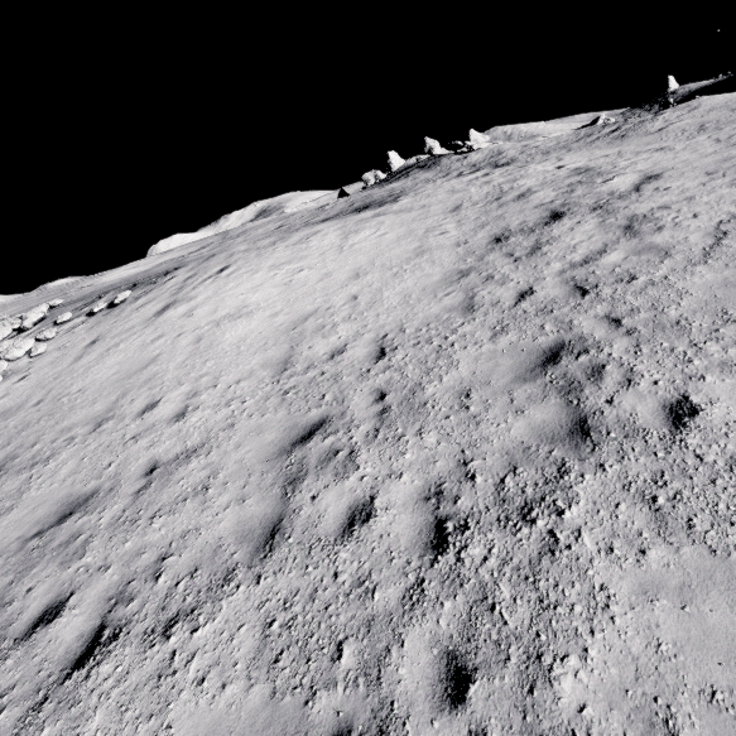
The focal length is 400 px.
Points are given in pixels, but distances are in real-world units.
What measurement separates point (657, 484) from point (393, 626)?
3.06 m

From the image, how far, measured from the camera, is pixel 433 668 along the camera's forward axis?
3.42 metres

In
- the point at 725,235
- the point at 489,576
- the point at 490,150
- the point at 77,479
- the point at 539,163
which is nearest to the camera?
the point at 489,576

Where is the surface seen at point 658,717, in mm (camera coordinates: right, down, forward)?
(2036, 2452, 2755)

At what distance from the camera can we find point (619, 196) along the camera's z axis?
488 inches

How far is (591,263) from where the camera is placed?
875 centimetres

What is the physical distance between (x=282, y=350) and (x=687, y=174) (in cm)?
1339

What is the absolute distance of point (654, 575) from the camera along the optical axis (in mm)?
3471

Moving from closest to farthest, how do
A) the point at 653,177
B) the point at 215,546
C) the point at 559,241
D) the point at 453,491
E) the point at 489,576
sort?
the point at 489,576 < the point at 453,491 < the point at 215,546 < the point at 559,241 < the point at 653,177

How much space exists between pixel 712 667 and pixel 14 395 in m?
14.7

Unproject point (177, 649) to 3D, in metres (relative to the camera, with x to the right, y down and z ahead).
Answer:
(-2.01, 2.97, 4.25)

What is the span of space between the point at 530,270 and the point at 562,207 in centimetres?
497

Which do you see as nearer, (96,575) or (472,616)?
(472,616)

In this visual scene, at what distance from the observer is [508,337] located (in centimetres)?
721

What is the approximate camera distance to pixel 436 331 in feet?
26.6

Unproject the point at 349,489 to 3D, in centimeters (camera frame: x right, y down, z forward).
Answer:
(-25, 162, 538)

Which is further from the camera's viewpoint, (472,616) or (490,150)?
(490,150)

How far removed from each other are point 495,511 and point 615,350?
135 inches

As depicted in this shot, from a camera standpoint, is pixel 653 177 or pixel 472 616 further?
pixel 653 177

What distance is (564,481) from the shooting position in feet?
14.7

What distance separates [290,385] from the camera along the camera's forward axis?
7.95 meters

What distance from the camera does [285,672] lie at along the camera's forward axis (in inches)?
149

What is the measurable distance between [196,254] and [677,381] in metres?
29.7
